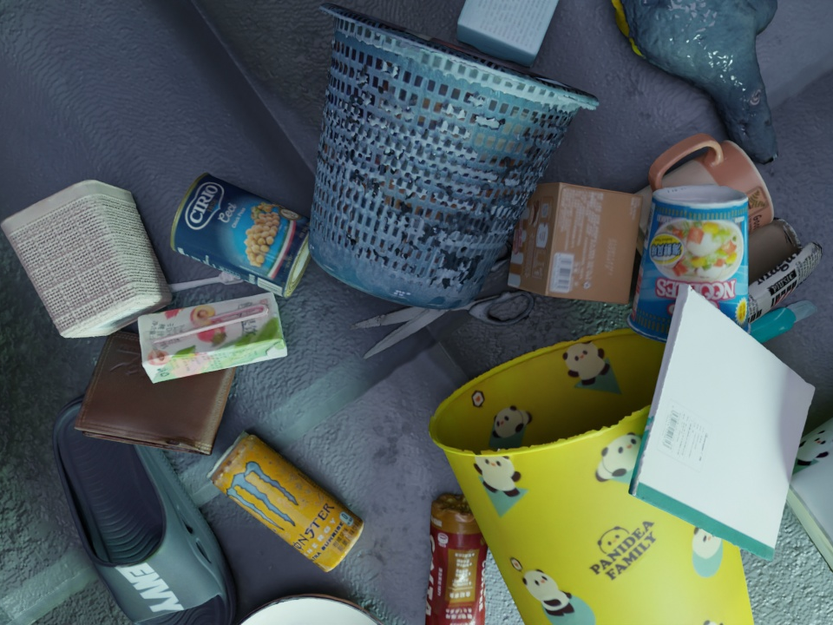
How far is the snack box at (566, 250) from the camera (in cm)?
69.1
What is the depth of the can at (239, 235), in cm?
70.8
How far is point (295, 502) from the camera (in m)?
0.715
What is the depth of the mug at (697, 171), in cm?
69.0
